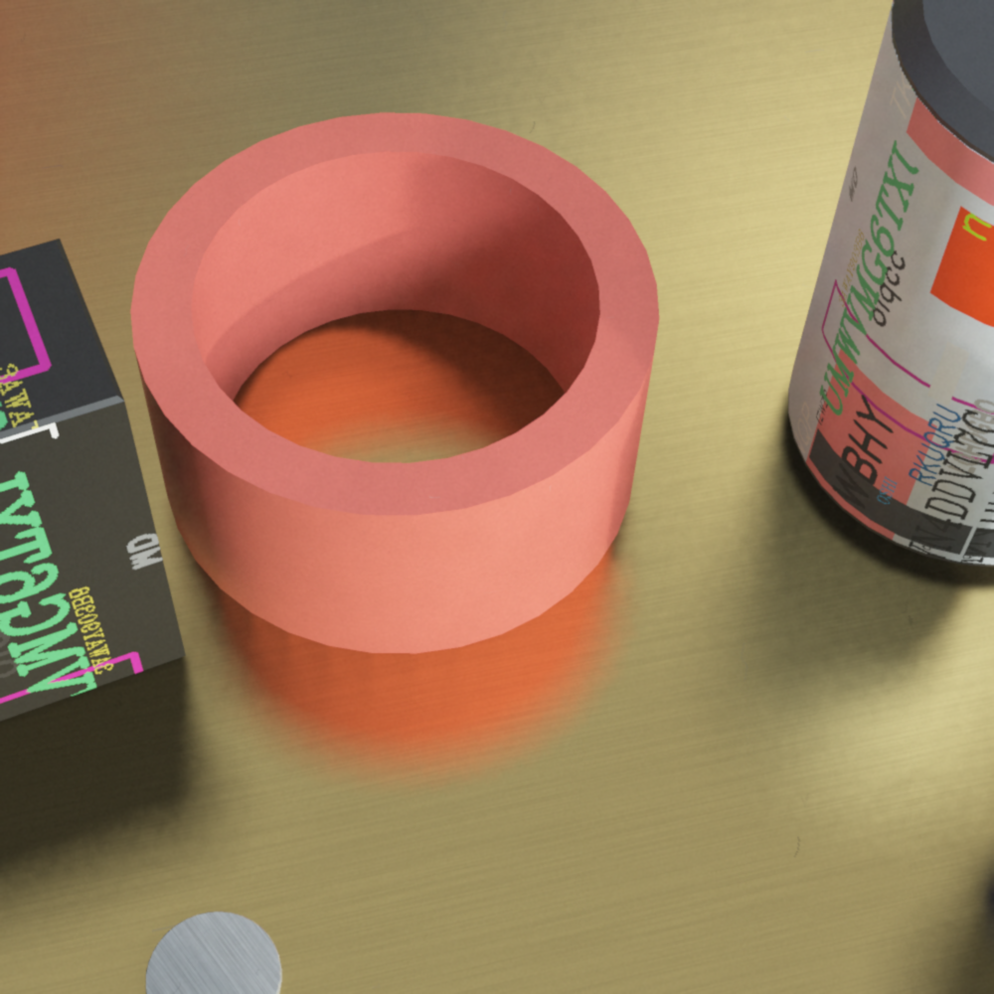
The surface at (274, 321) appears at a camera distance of 371mm.
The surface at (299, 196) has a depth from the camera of 348mm.
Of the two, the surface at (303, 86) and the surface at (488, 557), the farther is the surface at (303, 86).
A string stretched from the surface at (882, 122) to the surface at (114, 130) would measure 199mm.
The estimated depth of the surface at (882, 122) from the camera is 292mm.
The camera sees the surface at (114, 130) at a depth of 414mm.
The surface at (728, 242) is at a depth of 400mm.
